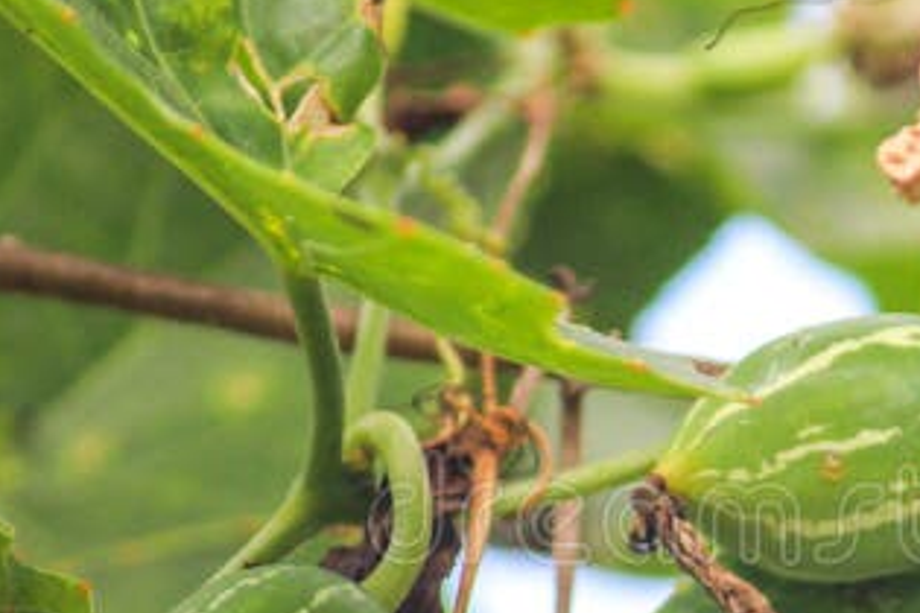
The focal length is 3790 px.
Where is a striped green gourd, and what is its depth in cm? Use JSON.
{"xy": [851, 450], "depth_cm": 37.9}
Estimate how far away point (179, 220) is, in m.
0.528
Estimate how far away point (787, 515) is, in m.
0.382
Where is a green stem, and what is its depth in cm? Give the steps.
Position in the image: (322, 433)
Opposite edges: (296, 544), (319, 281)
Size in pixels = √((319 − 296)² + (544 − 281)²) = 264 px
Physical size ≈ 2.7 cm
Distance = focal length × physical size / size in pixels = 3790 × 2.7 / 264 = 38.8 cm
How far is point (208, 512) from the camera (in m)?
0.530
